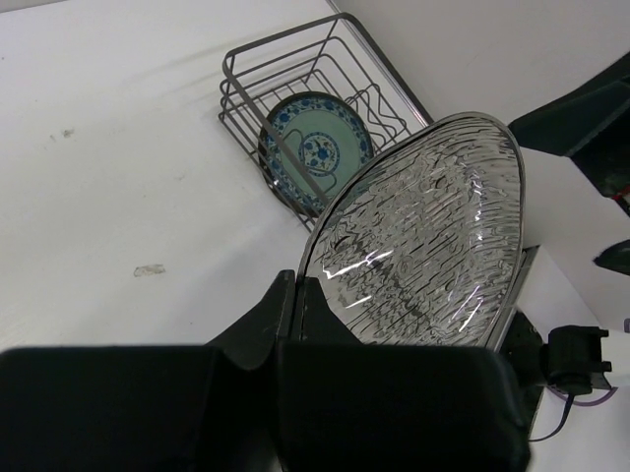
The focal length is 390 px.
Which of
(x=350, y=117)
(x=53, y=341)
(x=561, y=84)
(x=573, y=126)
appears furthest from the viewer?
(x=561, y=84)

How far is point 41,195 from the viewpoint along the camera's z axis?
1.210 feet

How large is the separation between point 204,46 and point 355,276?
48.0 centimetres

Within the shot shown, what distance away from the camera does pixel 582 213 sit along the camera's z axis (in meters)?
0.719

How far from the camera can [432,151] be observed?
0.171 m

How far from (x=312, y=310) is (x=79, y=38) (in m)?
0.496

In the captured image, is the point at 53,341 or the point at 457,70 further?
the point at 457,70

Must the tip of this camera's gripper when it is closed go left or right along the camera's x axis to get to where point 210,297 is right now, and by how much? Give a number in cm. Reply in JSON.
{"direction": "left", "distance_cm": 10.8}

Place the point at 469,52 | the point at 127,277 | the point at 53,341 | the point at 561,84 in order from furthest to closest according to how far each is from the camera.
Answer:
1. the point at 469,52
2. the point at 561,84
3. the point at 127,277
4. the point at 53,341

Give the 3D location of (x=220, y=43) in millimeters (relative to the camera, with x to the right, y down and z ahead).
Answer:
(-134, -276, 541)

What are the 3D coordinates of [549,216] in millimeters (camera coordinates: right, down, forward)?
(463, -45, 756)

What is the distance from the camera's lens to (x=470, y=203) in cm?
20.2

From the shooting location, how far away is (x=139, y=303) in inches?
15.09

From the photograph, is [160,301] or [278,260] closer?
[160,301]

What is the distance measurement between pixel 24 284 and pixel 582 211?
0.853 meters

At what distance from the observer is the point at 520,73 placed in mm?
650

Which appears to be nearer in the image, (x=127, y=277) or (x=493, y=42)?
(x=127, y=277)

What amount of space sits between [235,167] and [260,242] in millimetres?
102

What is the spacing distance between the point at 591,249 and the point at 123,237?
2.673 ft

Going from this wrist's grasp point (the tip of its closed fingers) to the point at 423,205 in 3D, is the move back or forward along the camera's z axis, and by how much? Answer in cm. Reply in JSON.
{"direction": "forward", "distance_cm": 3.8}

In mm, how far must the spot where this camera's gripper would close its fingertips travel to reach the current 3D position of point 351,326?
48

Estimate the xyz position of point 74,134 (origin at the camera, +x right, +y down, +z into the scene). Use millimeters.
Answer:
(-253, -111, 402)

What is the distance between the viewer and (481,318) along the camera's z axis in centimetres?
22.9

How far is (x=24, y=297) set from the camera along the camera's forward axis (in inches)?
13.27

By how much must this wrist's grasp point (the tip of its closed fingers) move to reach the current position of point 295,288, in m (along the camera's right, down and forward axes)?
(0.000, -0.001, -0.023)

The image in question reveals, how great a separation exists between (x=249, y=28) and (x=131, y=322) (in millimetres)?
457

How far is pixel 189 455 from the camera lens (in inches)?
1.34
